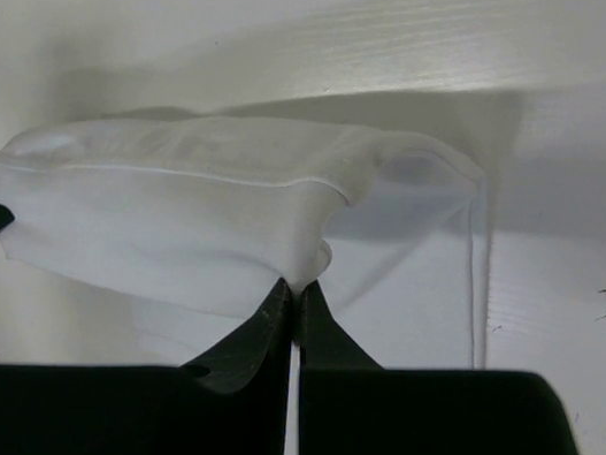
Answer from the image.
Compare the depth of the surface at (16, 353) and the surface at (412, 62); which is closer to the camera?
The surface at (412, 62), it seems.
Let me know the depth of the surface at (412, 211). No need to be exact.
Its depth is about 24 centimeters.
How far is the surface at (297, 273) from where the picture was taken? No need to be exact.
Close to 15 centimeters.
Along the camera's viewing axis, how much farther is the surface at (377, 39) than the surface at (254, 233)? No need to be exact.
It's 4 centimeters farther away.
